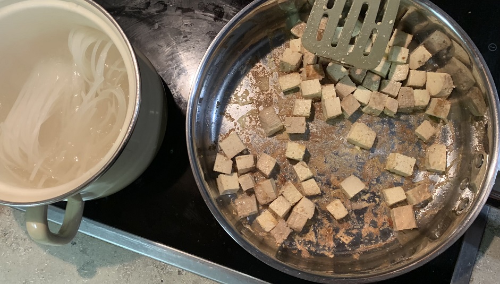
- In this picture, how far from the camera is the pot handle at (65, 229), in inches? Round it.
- 11 inches
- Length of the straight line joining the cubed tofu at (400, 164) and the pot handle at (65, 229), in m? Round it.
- 0.28 metres
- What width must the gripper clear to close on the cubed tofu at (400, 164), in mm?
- 18 millimetres
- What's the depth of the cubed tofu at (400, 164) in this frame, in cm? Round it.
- 36 centimetres
